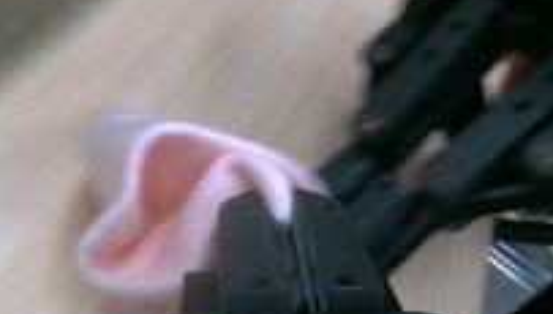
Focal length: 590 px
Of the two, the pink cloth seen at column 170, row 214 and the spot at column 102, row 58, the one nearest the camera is the pink cloth seen at column 170, row 214.
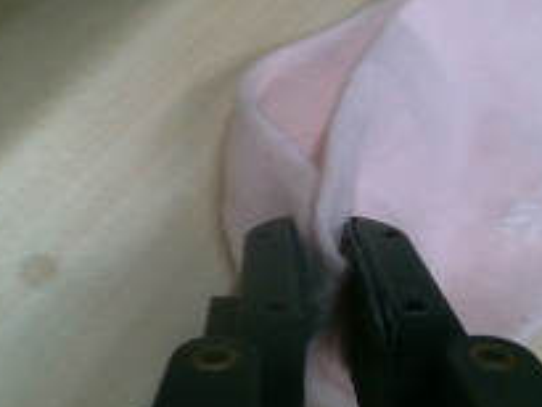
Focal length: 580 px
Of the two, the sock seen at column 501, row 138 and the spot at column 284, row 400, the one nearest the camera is the spot at column 284, row 400.
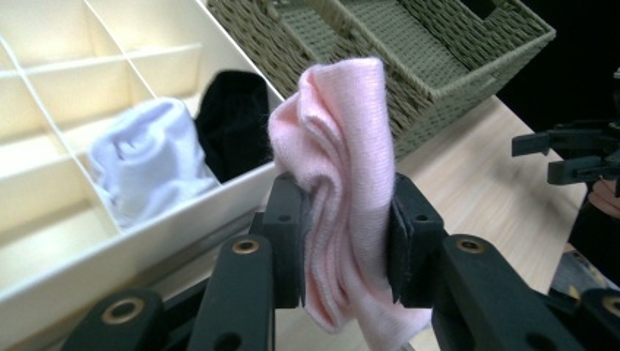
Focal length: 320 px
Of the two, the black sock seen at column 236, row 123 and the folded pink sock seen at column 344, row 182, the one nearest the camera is the folded pink sock.
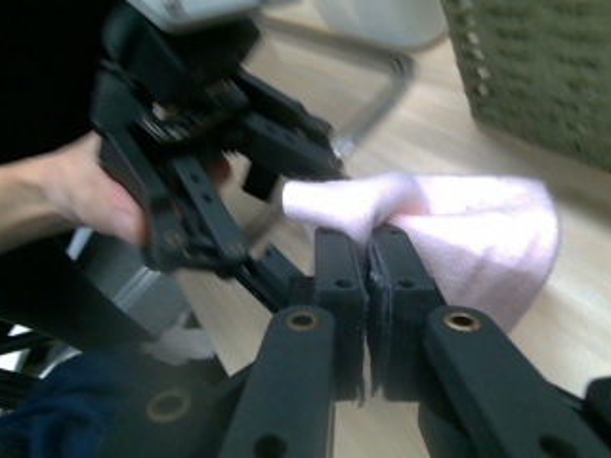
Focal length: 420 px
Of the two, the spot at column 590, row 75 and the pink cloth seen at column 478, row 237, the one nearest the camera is the pink cloth seen at column 478, row 237.
